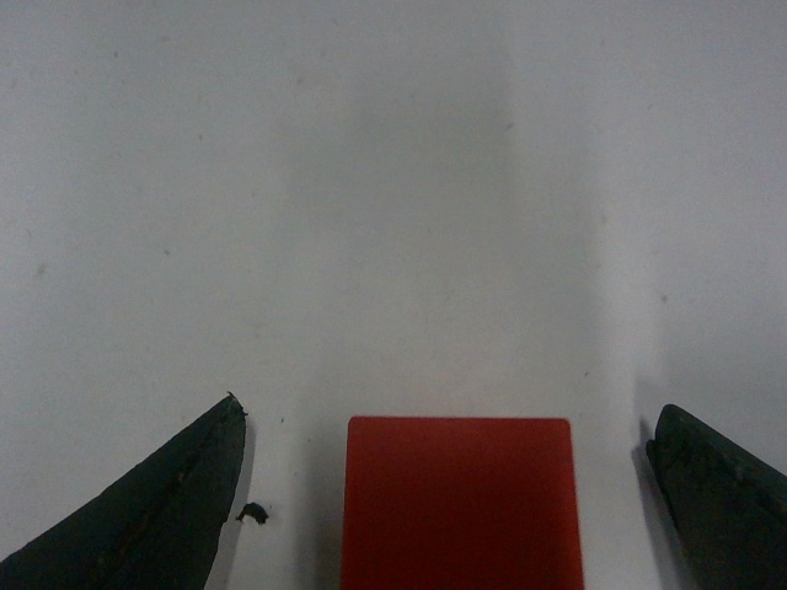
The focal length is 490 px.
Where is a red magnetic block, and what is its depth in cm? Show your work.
Position in the image: (460, 503)
Edges: (346, 503), (576, 503)
Size in the image = 576 - 346 = 230 px
Physical size ≈ 3.5 cm
Depth = focal length * physical size / size in the image = 490 * 3.5 / 230 = 7.5 cm
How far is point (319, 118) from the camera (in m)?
0.141
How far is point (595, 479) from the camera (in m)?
0.104
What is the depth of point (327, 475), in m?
0.107
